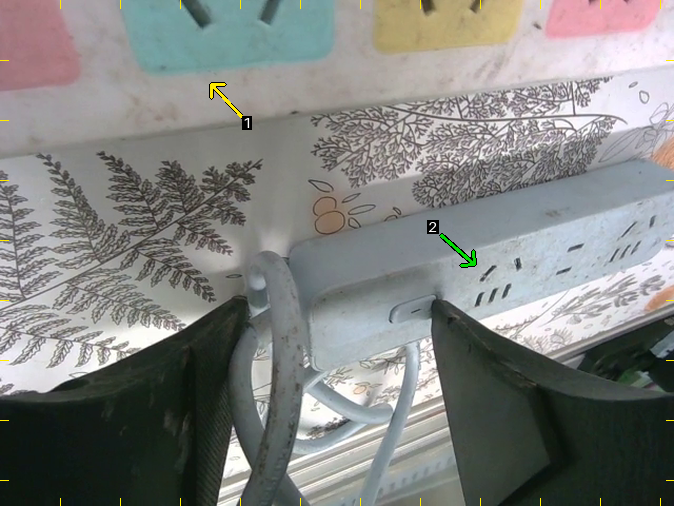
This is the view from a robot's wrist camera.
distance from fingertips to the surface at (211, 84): 9.4 centimeters
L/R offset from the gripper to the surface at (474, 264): 4.8 centimeters right
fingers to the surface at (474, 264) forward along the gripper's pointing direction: 0.8 centimeters
